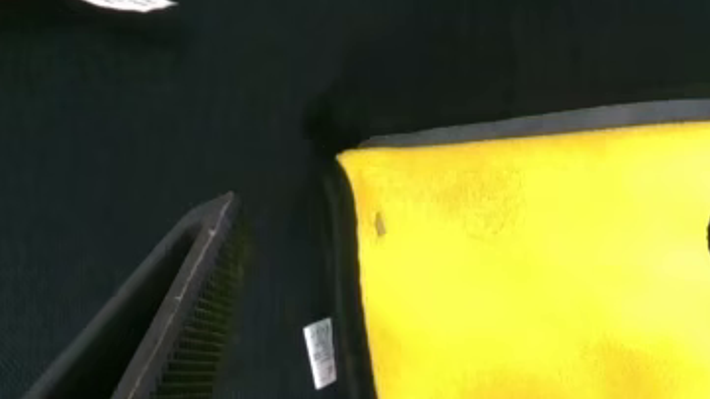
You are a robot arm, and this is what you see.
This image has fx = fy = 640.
| farthest of the point at 537,315 and the point at 502,32 | The point at 502,32. |
| greater camera distance (the point at 614,57, the point at 191,303) | The point at 614,57. |
| sensor-to-point at 402,388 distance | 22.8 centimetres. |
| the point at 333,215 camera range | 25.0 centimetres. |
| Distance (the point at 333,215, the point at 211,197) | 5.1 centimetres. |
